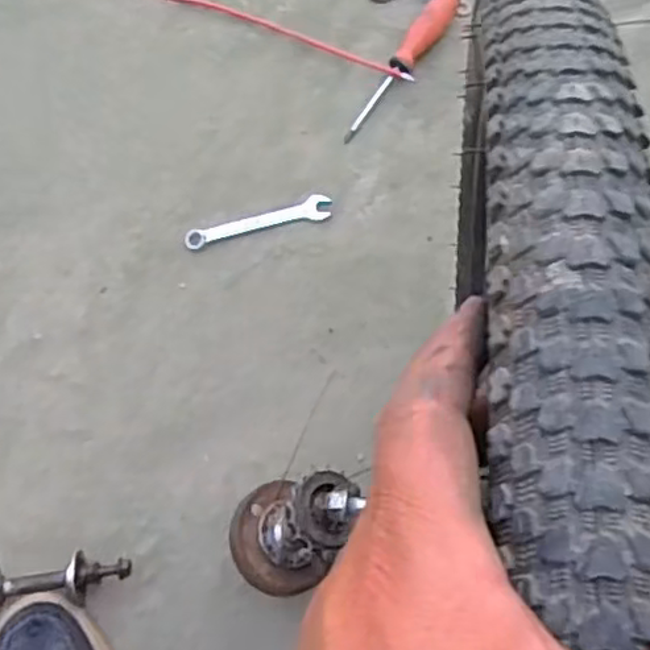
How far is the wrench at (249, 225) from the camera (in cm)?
77.0
